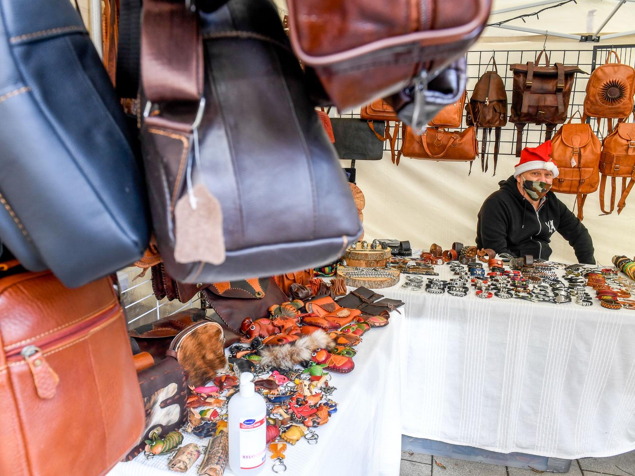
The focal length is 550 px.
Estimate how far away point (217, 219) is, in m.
0.679
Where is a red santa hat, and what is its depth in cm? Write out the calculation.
Location: (536, 159)
Edge pixels: (513, 167), (550, 156)
Size in pixels = √((550 - 513)² + (167 - 156)²) = 39 px
Real size ≈ 19.1 cm
Depth = focal length · real size / size in pixels = 550 · 19.1 / 39 = 269.4 cm
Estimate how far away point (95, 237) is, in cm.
69.2
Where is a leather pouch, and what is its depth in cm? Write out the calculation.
Location: (162, 400)
Edge pixels: (130, 460), (172, 356)
Size in pixels = √((172 - 130)² + (460 - 356)²) = 112 px
Real size ≈ 23.0 cm
Depth = focal length · real size / size in pixels = 550 · 23.0 / 112 = 112.9 cm
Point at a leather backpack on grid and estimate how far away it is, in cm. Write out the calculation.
Location: (488, 110)
Edge pixels: (487, 170), (491, 56)
Size in pixels = √((491 - 487)² + (170 - 56)²) = 114 px
Real size ≈ 59.8 cm
Depth = focal length · real size / size in pixels = 550 · 59.8 / 114 = 288.5 cm
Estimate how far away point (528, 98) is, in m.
2.823
